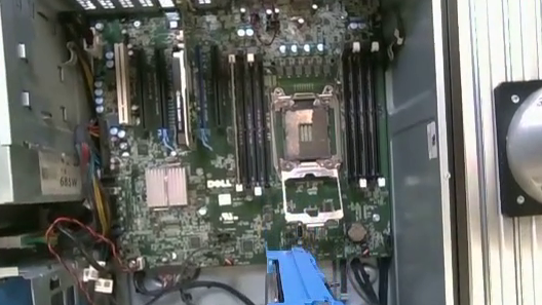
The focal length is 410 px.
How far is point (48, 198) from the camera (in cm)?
36.0
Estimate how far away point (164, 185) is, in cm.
45.0
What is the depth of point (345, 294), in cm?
48.6
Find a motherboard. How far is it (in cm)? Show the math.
Position in the image: (247, 136)
Opposite edges: (105, 142), (385, 121)
Size in pixels = √((385 − 105)² + (142 − 121)²) = 281 px
Actual size ≈ 31.4 cm
Depth = focal length × actual size ÷ size in pixels = 410 × 31.4 ÷ 281 = 45.8 cm
